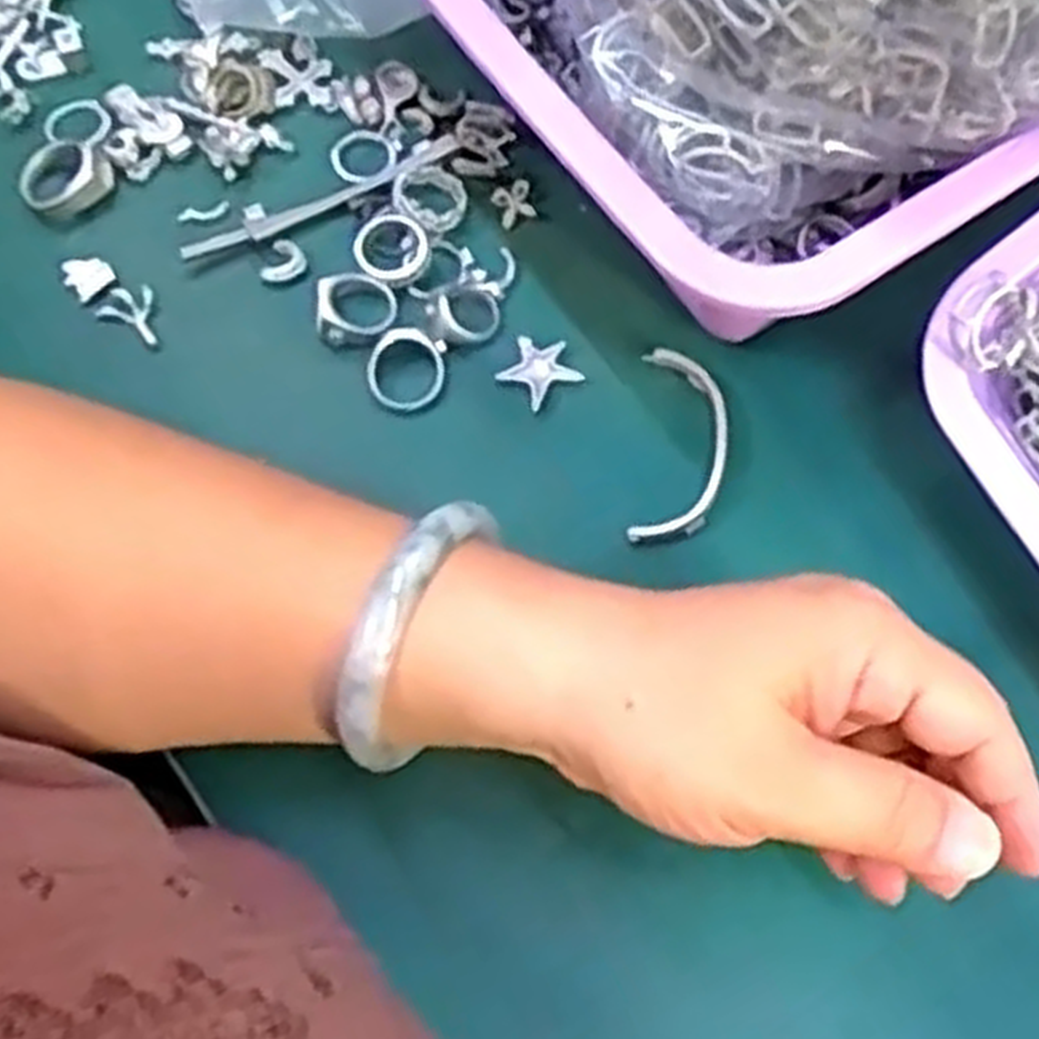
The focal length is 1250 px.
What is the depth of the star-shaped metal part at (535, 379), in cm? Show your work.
Edge pixels: (500, 384), (563, 341)
True span ≈ 2.4 cm
Apparent span = √((563 - 500)² + (384 - 341)²) = 76 px
Distance from the camera = focal length × true span / apparent span = 1250 × 2.4 / 76 = 39.5 cm
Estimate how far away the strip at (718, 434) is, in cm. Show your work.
Edge pixels: (679, 351), (660, 544)
True span ≈ 6.0 cm
Apparent span = √((679 - 660)² + (544 - 351)²) = 194 px
Distance from the camera = focal length × true span / apparent span = 1250 × 6.0 / 194 = 38.7 cm
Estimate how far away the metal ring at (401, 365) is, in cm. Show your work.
Edge pixels: (406, 325), (406, 416)
True span ≈ 2.8 cm
Apparent span = 416 - 325 = 91 px
Distance from the camera = focal length × true span / apparent span = 1250 × 2.8 / 91 = 38.5 cm
